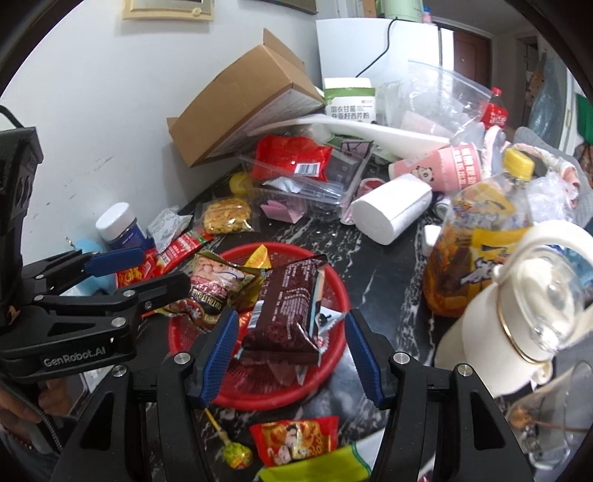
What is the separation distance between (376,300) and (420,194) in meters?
0.185

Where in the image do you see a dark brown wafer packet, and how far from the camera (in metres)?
(287,308), 0.160 metres

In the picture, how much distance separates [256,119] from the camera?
32.0cm

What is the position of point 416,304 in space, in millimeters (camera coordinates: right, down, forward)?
(153, 64, 247)

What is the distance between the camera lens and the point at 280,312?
0.522ft

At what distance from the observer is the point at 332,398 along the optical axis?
189mm

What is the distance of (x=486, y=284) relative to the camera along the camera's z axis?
0.161 m

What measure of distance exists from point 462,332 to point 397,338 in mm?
91

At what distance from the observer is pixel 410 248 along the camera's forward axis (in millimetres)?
310

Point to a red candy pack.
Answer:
[297,439]

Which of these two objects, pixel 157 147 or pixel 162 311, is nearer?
pixel 162 311

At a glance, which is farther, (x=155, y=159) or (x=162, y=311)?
(x=155, y=159)

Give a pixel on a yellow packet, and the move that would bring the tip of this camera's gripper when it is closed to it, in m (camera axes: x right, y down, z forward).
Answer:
(258, 256), offset (-0.039, -0.033, 0.125)

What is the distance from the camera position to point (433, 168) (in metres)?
0.317

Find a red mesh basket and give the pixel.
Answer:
(259, 393)

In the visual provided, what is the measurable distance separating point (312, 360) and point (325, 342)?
0.036 m

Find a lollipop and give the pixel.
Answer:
[235,454]

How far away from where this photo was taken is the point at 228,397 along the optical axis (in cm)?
15.4

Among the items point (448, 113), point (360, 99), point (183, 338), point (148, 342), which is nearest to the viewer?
point (183, 338)

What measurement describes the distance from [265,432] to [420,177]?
0.424 metres

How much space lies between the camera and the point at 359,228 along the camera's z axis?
1.125 feet

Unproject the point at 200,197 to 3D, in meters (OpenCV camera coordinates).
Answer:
(-0.209, -0.129, 0.483)

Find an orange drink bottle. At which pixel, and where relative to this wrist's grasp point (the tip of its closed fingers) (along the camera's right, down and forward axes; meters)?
(474,241), offset (0.151, -0.046, 0.015)
